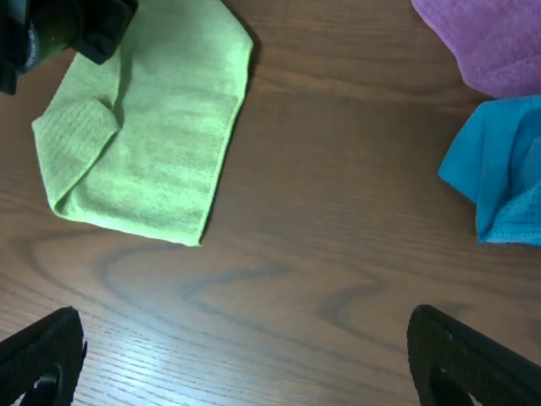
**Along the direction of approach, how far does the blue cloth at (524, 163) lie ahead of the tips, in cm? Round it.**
21 centimetres

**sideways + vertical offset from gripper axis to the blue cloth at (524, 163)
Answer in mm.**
225 millimetres to the right, 23 millimetres down

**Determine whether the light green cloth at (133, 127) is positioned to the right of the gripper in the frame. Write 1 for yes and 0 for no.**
0

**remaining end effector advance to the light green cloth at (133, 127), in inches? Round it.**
13 inches

